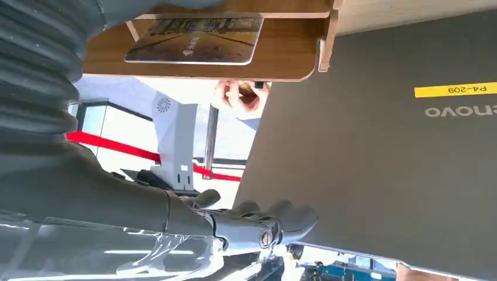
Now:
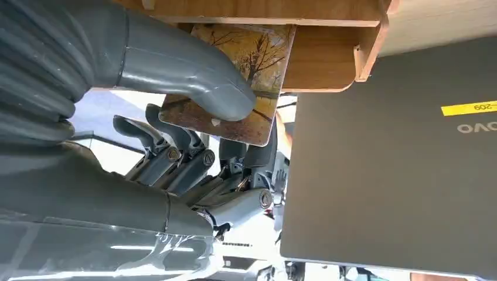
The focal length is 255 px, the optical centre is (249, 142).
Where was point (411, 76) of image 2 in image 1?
[393, 53]
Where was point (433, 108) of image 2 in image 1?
[407, 89]
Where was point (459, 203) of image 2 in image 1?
[406, 189]
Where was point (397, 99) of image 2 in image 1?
[373, 78]
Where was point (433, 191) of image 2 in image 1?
[384, 175]
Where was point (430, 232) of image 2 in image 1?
[371, 215]
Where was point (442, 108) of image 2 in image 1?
[415, 88]
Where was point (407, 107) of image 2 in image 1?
[381, 86]
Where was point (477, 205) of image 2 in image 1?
[423, 192]
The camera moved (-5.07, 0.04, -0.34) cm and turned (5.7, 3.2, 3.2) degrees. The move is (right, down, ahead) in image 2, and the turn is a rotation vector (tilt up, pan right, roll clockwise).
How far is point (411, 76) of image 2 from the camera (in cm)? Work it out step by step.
Same point in image 1: (393, 53)
Lens distortion: small
Corrected for the turn = (393, 53) rotated by (-5.7, -3.2, -3.2) degrees = (367, 76)
Disparity in x = 367 - 411 = -44 px
Pixels from centre = 367 - 249 = 118 px
Depth = (focal length * move right - pixels from centre * move ahead) / disparity = (255 * (-5.07) - 118 * (-0.34)) / (-44) = (-1292.85 - (-40.12)) / (-44) = -1252.73 / (-44) = 28.5 cm
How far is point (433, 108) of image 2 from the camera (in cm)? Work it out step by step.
Same point in image 1: (407, 89)
Lens distortion: small
Corrected for the turn = (407, 89) rotated by (-5.7, -3.2, -3.2) degrees = (383, 108)
Disparity in x = 383 - 433 = -50 px
Pixels from centre = 383 - 249 = 134 px
Depth = (focal length * move right - pixels from centre * move ahead) / disparity = (255 * (-5.07) - 134 * (-0.34)) / (-50) = (-1292.85 - (-45.56)) / (-50) = -1247.29 / (-50) = 24.9 cm
